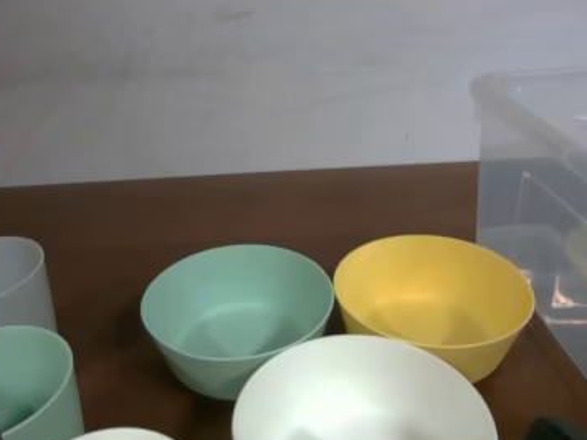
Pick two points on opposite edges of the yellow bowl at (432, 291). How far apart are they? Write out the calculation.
Real span ≈ 11.6 cm
Edges: (342, 259), (518, 330)
Span in the image = sqrt((518 - 342)^2 + (330 - 259)^2) = 190 px
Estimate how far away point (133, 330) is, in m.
0.389
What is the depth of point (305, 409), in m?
0.283
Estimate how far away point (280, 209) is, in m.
0.538
